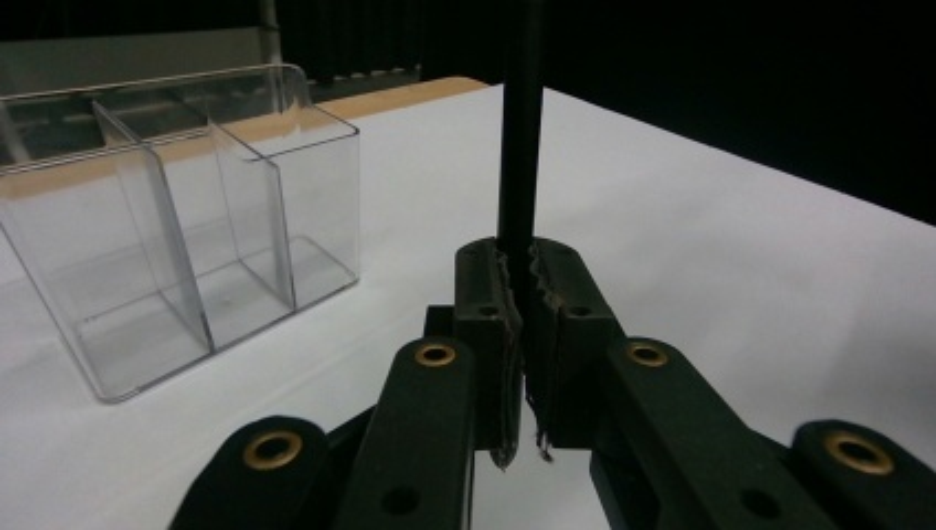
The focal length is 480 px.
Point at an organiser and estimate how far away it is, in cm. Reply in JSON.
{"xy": [179, 193], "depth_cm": 16.8}
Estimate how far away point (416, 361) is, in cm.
7.0
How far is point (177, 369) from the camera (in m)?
0.202
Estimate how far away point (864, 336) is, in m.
0.279
